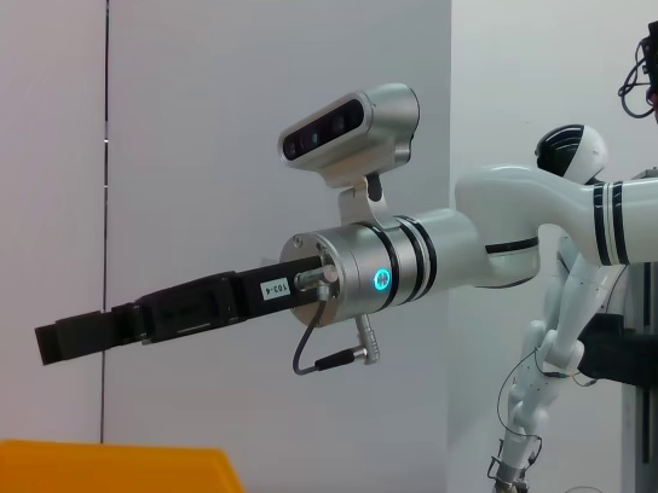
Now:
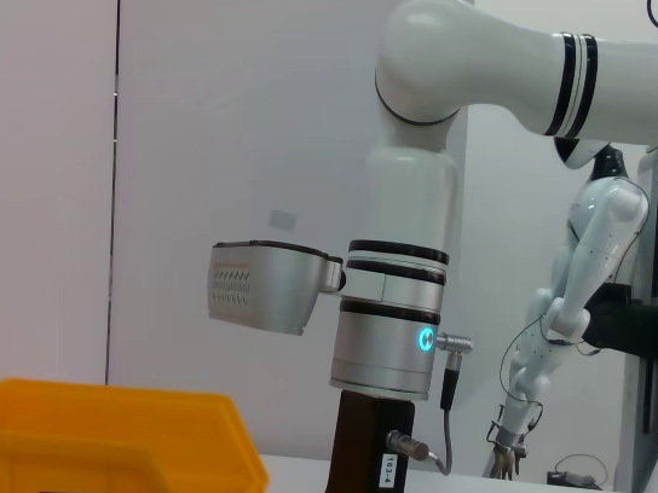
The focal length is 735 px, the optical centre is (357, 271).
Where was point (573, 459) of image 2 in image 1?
[576, 492]
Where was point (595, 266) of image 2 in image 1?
[586, 297]
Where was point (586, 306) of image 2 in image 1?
[579, 337]
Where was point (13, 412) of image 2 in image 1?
[9, 474]
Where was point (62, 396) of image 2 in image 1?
[57, 457]
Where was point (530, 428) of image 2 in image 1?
[530, 462]
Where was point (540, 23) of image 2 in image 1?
[520, 62]
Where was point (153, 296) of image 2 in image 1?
[146, 349]
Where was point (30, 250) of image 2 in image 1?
[24, 310]
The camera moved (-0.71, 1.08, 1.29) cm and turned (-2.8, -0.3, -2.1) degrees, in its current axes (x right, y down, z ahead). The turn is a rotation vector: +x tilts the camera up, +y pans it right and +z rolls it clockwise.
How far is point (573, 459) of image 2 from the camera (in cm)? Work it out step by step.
In image 1: (576, 492)
Lens distortion: small
With the camera's turn undone = (576, 492) rotated by (2.8, 0.3, 2.1) degrees = (570, 461)
Shift in x = 570 - 573 = -3 px, too small to triangulate
Depth by eye: about 221.1 cm
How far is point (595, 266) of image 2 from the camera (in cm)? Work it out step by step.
In image 1: (586, 297)
Lens distortion: small
With the camera's turn undone = (586, 297) rotated by (2.8, 0.3, 2.1) degrees = (590, 270)
Shift in x = 590 - 595 = -5 px, too small to triangulate
Depth by eye: about 180.8 cm
